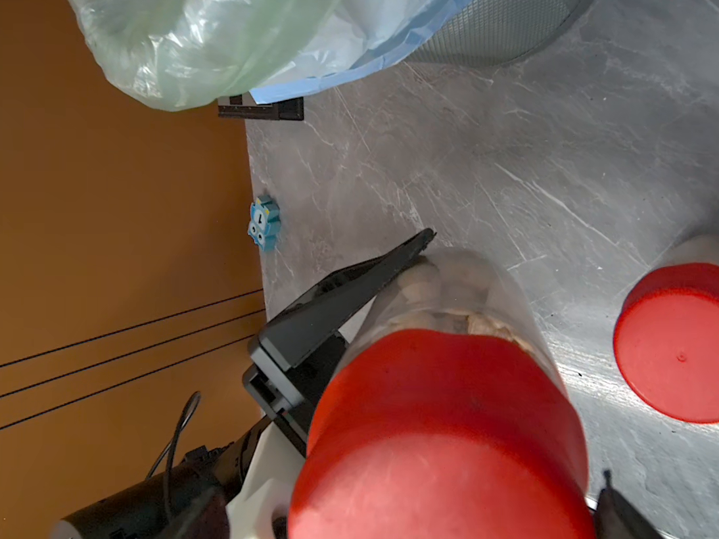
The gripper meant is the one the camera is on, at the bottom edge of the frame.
<question>How close are the fingertips to the red lid @ x=696, y=340, distance-wise in cm? Roughly is fine.</question>
<answer>18 cm</answer>
